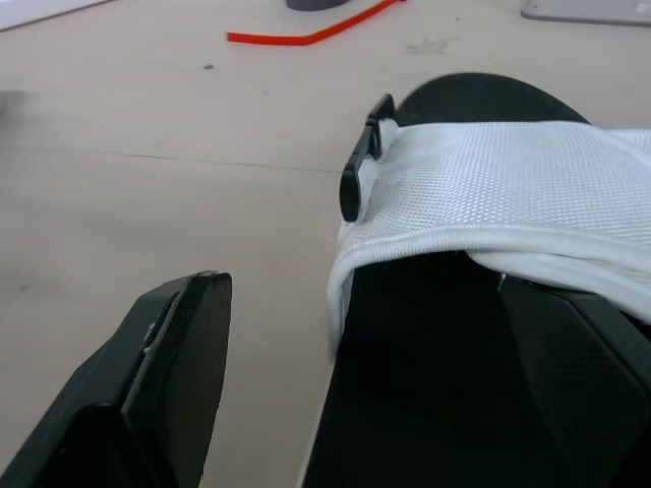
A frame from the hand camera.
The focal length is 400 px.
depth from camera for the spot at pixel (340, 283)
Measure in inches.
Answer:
Approx. 4.3in.
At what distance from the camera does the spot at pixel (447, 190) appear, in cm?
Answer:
Approx. 11.2cm.
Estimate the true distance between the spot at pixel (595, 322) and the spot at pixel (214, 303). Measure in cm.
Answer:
Approx. 7.2cm.
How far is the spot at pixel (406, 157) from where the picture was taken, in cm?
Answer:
Approx. 13.4cm.
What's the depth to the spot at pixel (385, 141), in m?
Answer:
Approx. 0.141m.
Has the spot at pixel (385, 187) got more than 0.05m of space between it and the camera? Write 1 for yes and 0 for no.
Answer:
1
